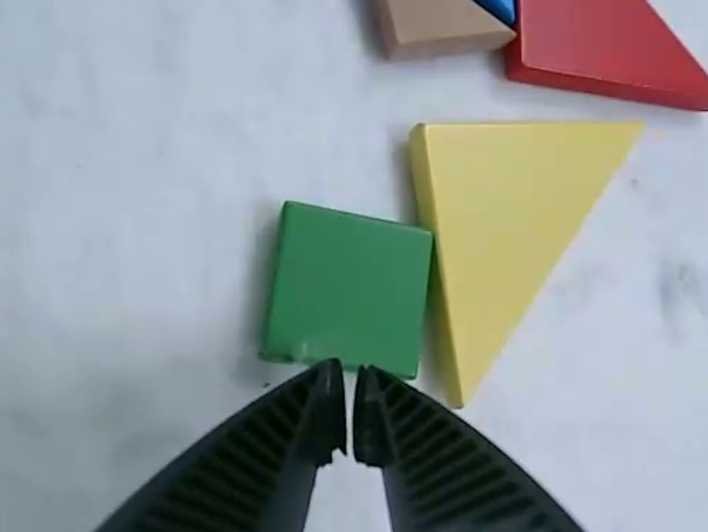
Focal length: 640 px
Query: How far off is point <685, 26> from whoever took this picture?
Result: Approx. 7.6 inches
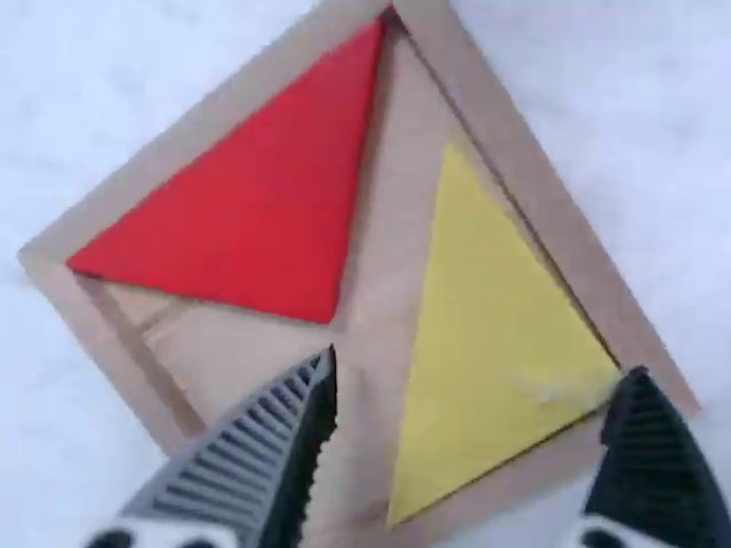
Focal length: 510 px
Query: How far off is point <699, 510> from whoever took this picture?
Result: Approx. 3.0 inches
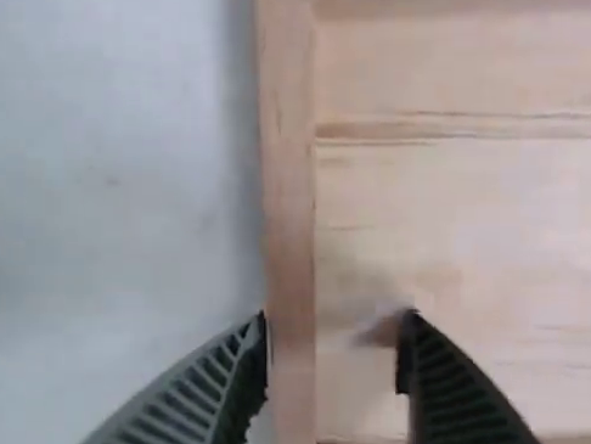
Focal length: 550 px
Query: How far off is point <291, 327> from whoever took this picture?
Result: Approx. 4.7 inches
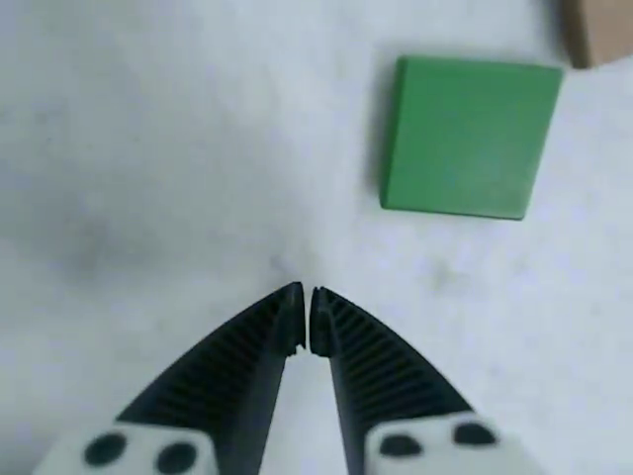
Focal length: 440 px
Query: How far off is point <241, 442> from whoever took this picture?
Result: Approx. 3.2 inches
